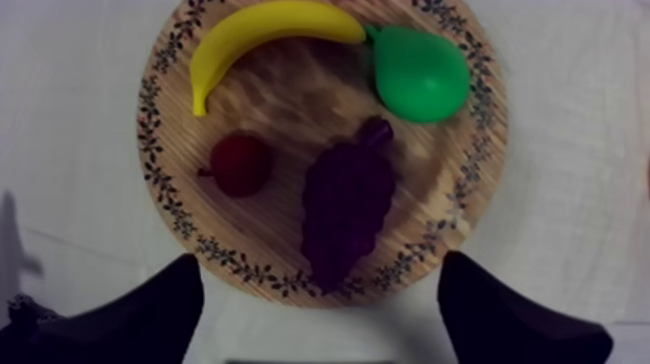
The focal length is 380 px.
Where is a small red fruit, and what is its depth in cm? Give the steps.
Position in the image: (238, 165)
Edge pixels: (223, 191), (257, 137)
Size in pixels = √((257 − 223)² + (191 − 137)²) = 64 px
True size ≈ 4.7 cm
Depth = focal length × true size / size in pixels = 380 × 4.7 / 64 = 27.9 cm
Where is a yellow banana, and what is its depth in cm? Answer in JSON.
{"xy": [262, 33], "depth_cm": 25.4}
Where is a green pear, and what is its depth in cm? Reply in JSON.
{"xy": [420, 73], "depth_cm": 22.1}
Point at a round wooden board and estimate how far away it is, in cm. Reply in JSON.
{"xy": [456, 185], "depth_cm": 28.2}
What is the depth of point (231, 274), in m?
0.306
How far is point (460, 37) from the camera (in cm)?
26.1
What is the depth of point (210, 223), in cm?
30.4
